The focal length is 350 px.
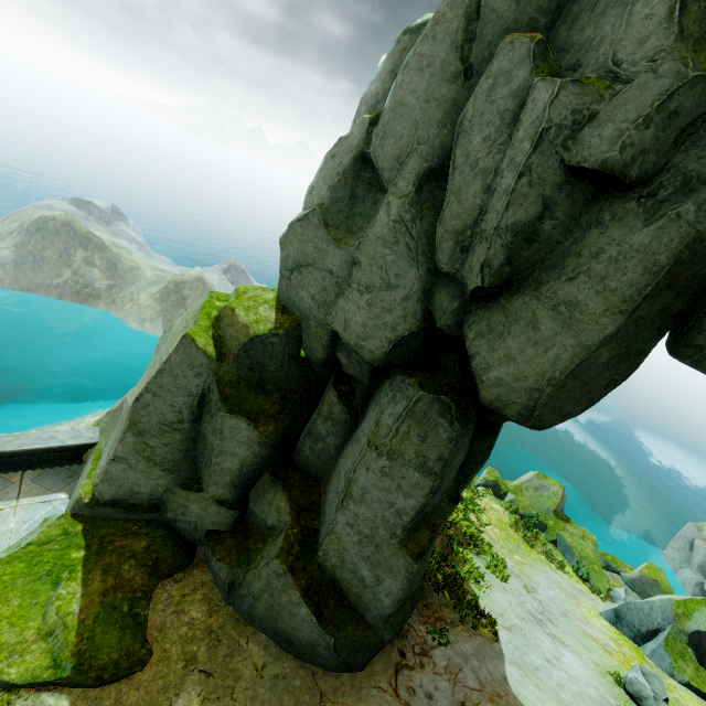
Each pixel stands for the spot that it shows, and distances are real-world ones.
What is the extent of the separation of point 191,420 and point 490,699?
9505 mm

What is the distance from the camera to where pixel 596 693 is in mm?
9094

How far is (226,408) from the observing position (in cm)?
859

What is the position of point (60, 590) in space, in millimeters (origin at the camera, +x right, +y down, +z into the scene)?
(-6158, 4998, 7422)

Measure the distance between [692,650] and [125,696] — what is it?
1815cm

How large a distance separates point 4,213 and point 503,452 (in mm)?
98251

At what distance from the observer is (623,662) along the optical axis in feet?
38.0

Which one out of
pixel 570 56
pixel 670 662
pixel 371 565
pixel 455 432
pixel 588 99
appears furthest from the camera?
pixel 670 662

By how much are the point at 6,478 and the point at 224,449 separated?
6.60 m

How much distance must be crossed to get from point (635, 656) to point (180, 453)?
1706cm

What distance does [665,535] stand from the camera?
172 feet

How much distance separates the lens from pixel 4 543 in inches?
337

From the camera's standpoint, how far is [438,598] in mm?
10430

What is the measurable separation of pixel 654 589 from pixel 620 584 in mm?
1513

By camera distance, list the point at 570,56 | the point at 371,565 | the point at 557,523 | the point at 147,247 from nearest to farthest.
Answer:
the point at 570,56 < the point at 371,565 < the point at 557,523 < the point at 147,247

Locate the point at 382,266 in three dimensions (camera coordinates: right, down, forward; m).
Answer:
(0.59, -1.74, 7.10)

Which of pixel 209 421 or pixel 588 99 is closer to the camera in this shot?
pixel 588 99

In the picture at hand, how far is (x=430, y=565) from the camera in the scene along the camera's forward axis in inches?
436

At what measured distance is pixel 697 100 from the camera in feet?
12.8

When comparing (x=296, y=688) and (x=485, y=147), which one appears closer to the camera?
(x=485, y=147)

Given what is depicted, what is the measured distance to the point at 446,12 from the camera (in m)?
5.76

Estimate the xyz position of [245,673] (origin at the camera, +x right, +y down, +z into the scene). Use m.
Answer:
(-2.30, 6.86, 7.56)
